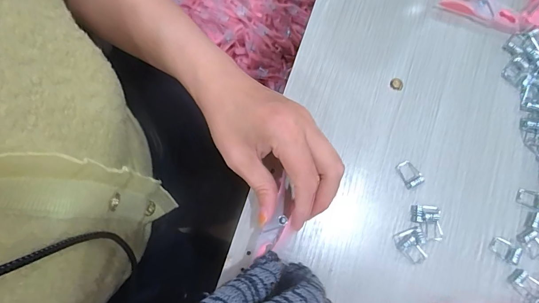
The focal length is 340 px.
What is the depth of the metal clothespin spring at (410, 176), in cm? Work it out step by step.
Edges: (402, 161), (417, 186)
Physical span ≈ 2.5 cm
Span in the image = √((417 - 402)² + (186 - 161)²) = 29 px
Depth = focal length · physical span / span in the image = 340 · 2.5 / 29 = 29.3 cm
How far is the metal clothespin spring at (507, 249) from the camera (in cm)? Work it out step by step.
Edges: (490, 243), (520, 258)
Physical span ≈ 2.8 cm
Span in the image = √((520 - 490)² + (258 - 243)²) = 34 px
Depth = focal length · physical span / span in the image = 340 · 2.8 / 34 = 28.0 cm
